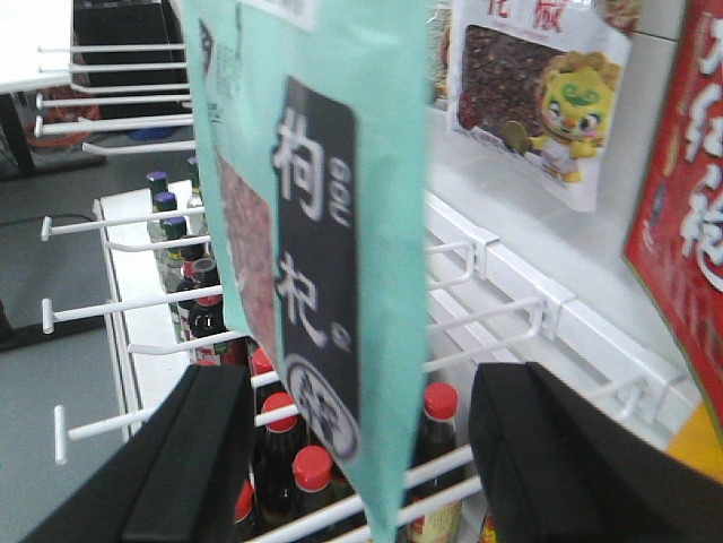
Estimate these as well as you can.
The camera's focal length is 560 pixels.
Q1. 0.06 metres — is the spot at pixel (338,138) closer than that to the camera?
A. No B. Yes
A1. A

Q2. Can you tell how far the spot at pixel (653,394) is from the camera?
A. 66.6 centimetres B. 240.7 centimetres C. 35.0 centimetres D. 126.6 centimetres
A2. C

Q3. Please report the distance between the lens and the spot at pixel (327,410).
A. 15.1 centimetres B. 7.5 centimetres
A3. A

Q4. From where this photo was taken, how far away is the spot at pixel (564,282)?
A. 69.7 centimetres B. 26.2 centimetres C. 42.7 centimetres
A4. C

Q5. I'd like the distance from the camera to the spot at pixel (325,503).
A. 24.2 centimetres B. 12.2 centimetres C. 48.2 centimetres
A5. C

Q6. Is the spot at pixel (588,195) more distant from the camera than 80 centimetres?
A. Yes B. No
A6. B

